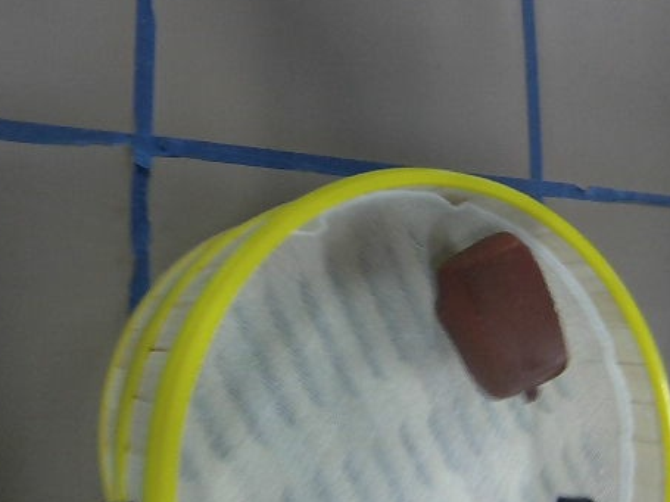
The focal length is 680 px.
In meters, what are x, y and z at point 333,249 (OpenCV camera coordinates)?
(-0.001, -0.001, 0.268)

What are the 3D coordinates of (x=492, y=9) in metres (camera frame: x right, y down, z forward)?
(0.096, -0.148, 0.433)

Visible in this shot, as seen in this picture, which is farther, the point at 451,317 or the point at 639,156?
the point at 639,156

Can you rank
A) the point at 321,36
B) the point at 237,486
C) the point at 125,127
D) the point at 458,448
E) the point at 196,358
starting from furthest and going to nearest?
the point at 321,36
the point at 125,127
the point at 458,448
the point at 237,486
the point at 196,358

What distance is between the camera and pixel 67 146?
0.314 meters

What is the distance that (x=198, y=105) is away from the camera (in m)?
0.345

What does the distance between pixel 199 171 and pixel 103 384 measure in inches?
4.49

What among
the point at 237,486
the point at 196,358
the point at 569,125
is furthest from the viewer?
the point at 569,125

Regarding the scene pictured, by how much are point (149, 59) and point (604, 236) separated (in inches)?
11.89

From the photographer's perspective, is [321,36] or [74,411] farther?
[321,36]

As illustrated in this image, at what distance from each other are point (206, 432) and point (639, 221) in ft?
1.135

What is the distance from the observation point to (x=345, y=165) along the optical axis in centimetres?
37.7

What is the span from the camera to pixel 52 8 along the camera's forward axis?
0.318m

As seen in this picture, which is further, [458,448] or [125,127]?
[125,127]

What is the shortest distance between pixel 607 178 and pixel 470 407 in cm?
23.3

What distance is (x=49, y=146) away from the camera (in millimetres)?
311

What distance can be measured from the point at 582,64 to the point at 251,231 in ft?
1.029

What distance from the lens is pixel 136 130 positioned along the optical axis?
0.329m

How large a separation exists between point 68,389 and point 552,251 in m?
0.222

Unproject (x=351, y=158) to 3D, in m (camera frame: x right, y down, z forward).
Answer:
(0.009, -0.051, 0.379)

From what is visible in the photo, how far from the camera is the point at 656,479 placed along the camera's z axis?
293mm

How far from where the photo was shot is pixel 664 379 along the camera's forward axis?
290 millimetres

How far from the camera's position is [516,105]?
1.422 ft
